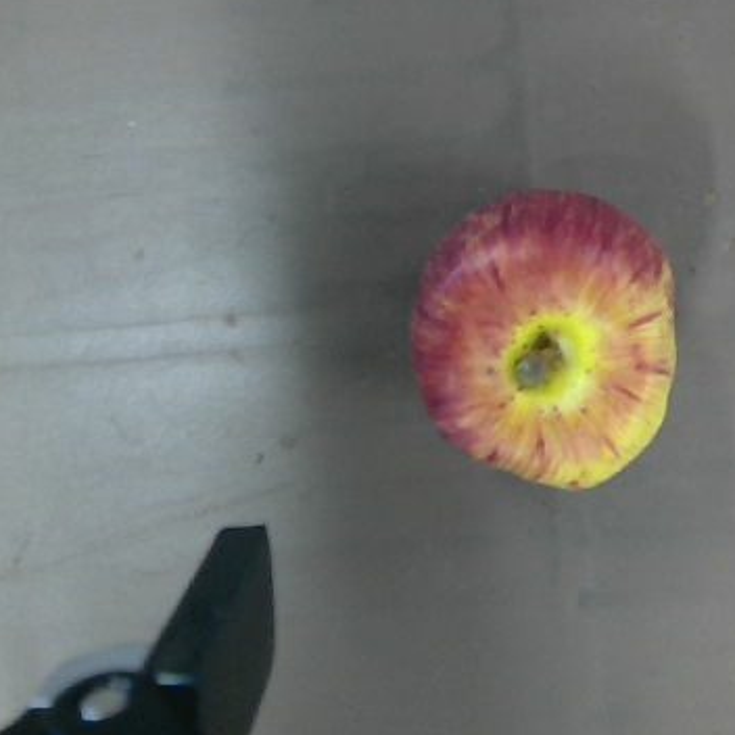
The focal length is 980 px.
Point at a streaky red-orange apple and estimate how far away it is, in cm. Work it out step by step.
Position in the image: (541, 322)
Edge pixels: (513, 472), (579, 195)
Apparent size = sqrt((579 - 513)^2 + (472 - 195)^2) = 285 px
Real size: about 6.4 cm
Distance from the camera = focal length * real size / apparent size = 980 * 6.4 / 285 = 22.0 cm
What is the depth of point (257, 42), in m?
0.265
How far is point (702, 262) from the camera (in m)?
0.274
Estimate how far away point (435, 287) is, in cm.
21.7
